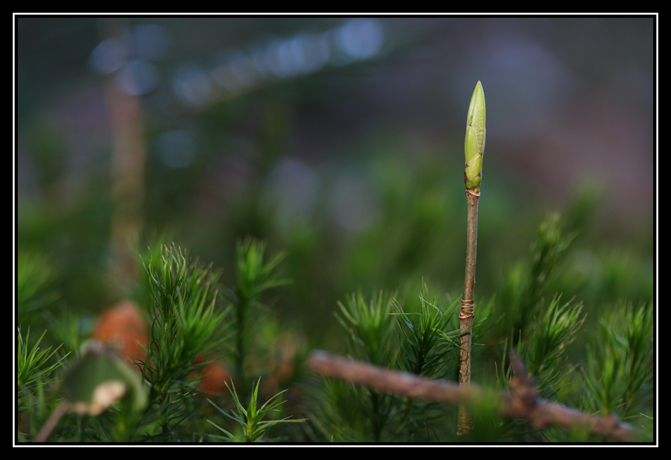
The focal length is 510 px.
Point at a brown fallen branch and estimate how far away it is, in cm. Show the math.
Position in the image: (471, 396)
Edges: (307, 361), (637, 431)
Size in pixels = √((637 − 307)² + (431 − 361)²) = 337 px
Physical size ≈ 6.3 cm
Distance = focal length × physical size / size in pixels = 510 × 6.3 / 337 = 9.5 cm
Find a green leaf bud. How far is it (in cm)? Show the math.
Position in the image: (474, 139)
Edges: (472, 189), (478, 81)
Size in pixels = √((478 − 472)² + (189 − 81)²) = 108 px
Physical size ≈ 1.9 cm
Distance = focal length × physical size / size in pixels = 510 × 1.9 / 108 = 9.0 cm
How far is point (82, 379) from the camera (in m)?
0.089
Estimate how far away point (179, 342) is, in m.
0.098
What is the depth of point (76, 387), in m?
0.089
